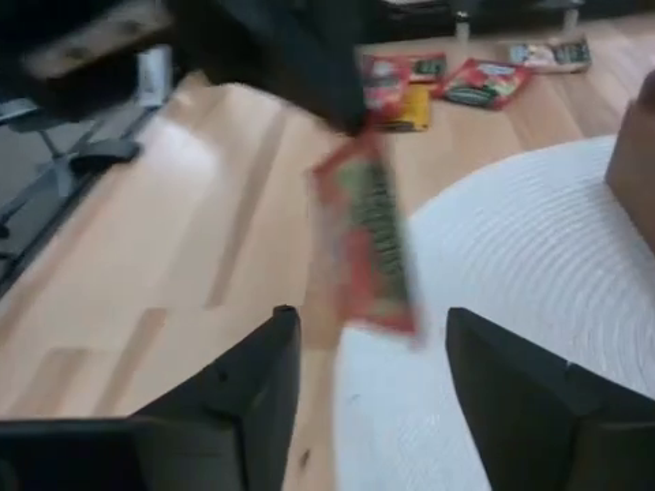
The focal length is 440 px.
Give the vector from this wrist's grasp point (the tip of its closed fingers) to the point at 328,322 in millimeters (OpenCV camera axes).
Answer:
(-11, 18, 102)

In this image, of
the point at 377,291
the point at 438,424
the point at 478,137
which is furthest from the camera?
the point at 478,137

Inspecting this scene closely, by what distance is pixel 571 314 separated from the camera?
7.32 inches

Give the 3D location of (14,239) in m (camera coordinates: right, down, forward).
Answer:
(-0.215, -0.004, 0.303)

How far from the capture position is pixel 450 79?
1.249ft

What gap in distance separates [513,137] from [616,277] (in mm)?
142

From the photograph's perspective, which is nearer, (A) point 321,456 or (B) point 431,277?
(A) point 321,456

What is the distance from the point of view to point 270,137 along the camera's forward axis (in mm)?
359

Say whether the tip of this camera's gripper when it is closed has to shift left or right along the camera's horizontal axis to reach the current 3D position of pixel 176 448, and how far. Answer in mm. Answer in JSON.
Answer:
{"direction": "left", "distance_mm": 26}

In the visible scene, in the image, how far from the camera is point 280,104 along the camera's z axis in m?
0.404

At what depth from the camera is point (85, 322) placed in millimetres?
235

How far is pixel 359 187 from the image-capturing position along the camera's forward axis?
0.435 feet

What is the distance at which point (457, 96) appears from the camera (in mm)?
358

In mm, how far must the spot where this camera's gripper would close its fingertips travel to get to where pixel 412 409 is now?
75

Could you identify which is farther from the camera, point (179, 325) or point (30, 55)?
point (179, 325)

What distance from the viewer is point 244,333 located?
0.213m

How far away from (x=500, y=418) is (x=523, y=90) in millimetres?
343

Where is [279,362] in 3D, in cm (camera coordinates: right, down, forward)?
(-0.9, 2.1, 7.9)

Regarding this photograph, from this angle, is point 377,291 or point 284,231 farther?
point 284,231

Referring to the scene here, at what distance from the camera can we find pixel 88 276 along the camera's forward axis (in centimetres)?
26.3

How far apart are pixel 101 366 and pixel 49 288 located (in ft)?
0.262

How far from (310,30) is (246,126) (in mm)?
264

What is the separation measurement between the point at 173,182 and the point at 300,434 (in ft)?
0.736

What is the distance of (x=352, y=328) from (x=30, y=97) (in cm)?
15.3

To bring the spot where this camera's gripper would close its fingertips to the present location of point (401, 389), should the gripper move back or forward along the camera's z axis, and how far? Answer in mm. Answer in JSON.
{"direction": "forward", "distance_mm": 65}

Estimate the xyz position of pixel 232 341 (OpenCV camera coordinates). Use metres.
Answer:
(-0.045, 0.046, 0.211)

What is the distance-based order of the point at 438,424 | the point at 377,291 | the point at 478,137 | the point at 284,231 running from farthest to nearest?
the point at 478,137 > the point at 284,231 > the point at 438,424 > the point at 377,291
